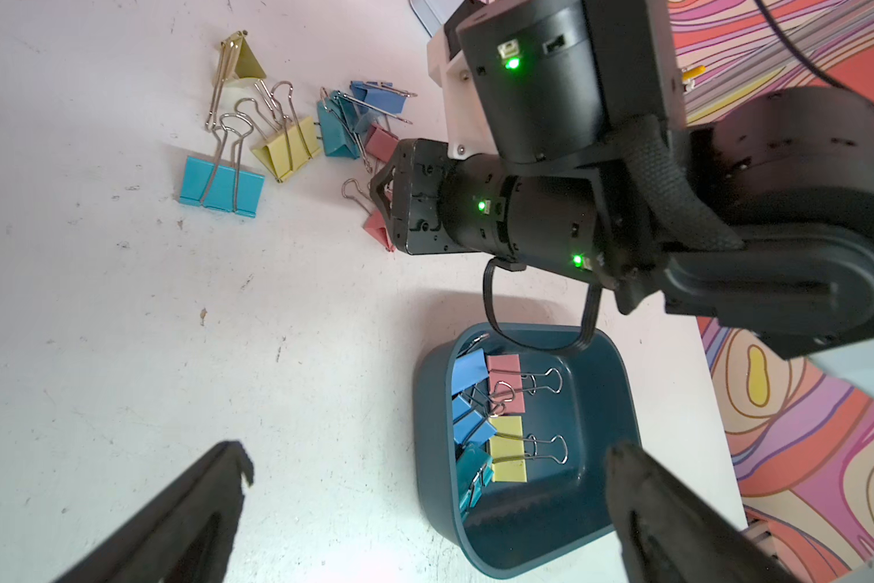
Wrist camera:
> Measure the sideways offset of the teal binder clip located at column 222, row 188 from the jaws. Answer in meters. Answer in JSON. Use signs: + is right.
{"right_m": -0.145}
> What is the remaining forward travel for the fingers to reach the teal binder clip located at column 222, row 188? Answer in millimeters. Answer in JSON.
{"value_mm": 206}
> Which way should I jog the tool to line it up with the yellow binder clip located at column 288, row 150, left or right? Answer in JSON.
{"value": "left"}
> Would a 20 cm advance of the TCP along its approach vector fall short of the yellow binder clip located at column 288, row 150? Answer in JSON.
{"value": true}
